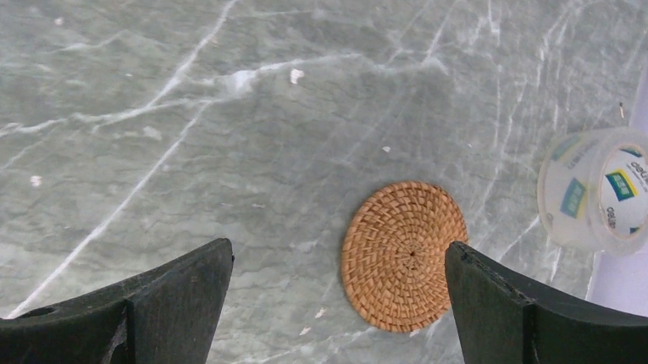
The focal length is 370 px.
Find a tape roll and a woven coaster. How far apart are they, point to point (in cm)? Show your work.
Tape roll: at (600, 175), depth ≈ 28.7 cm
Woven coaster: at (407, 224), depth ≈ 25.6 cm
Difference across the image ≈ 16.2 cm
Depth difference = 28.7 - 25.6 = 3.1 cm
Straight-line distance = √(difference across the image² + depth difference²) = √(16.2² + 3.1²) = 16.5 cm
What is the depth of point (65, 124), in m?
0.173
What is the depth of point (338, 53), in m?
0.233
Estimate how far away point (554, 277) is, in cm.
33.8
